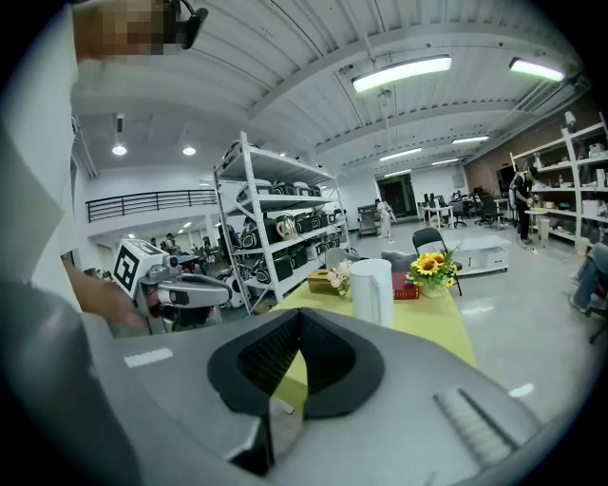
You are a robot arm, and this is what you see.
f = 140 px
Q: Is the point at (188, 277) or the kettle at (371, 290) the nearer one?
A: Between the kettle at (371, 290) and the point at (188, 277), the nearer to the camera turns out to be the point at (188, 277).
Q: Is the point at (362, 145) or the point at (427, 295) the nearer one?
A: Between the point at (427, 295) and the point at (362, 145), the nearer to the camera turns out to be the point at (427, 295).
Q: Is the point at (191, 182) or the point at (222, 175) the nearer one?
A: Between the point at (222, 175) and the point at (191, 182), the nearer to the camera turns out to be the point at (222, 175).
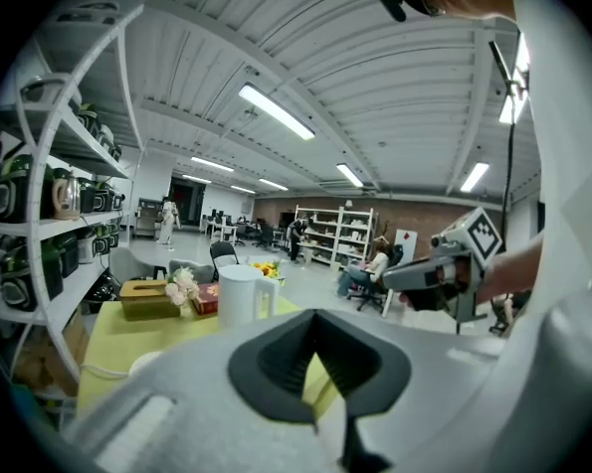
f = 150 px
Q: Is the kettle at (242, 294) or the point at (197, 292) the nearer one?
A: Between the point at (197, 292) and the kettle at (242, 294), the nearer to the camera turns out to be the kettle at (242, 294).
Q: Is the point at (378, 142) or the point at (342, 198) the nearer one?
A: Between the point at (342, 198) and the point at (378, 142), the nearer to the camera turns out to be the point at (378, 142).
Q: Is the point at (193, 197) or the point at (192, 124) the nearer one?
A: Between the point at (192, 124) and the point at (193, 197), the nearer to the camera turns out to be the point at (192, 124).
